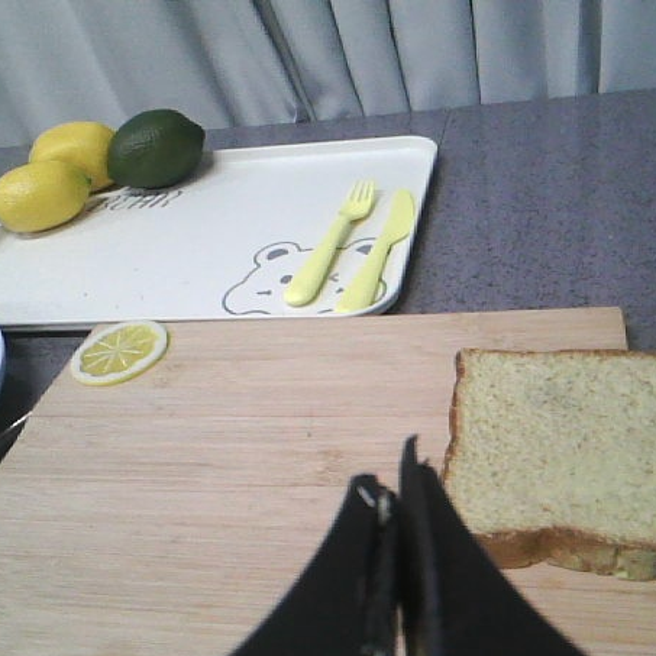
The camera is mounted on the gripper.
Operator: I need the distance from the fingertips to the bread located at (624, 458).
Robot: 19.7 centimetres.
